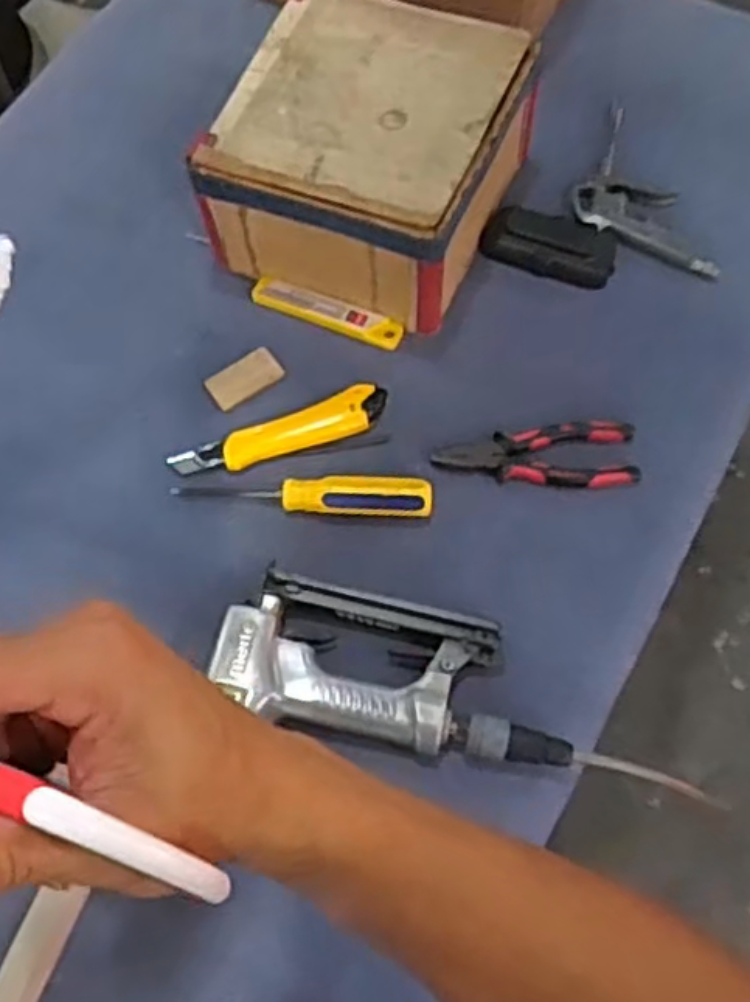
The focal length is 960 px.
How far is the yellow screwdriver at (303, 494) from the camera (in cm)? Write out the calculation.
Edge pixels: (172, 493), (434, 493)
Physical span across the view ≈ 20.3 cm
Span in the image = 434 - 172 = 262 px
Distance from the camera = focal length * physical span / span in the image = 960 * 20.3 / 262 = 74.4 cm
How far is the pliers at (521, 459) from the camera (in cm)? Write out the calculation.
Edge pixels: (433, 466), (636, 466)
Physical span across the view ≈ 15.8 cm
Span in the image = 636 - 433 = 203 px
Distance from the camera = focal length * physical span / span in the image = 960 * 15.8 / 203 = 74.7 cm
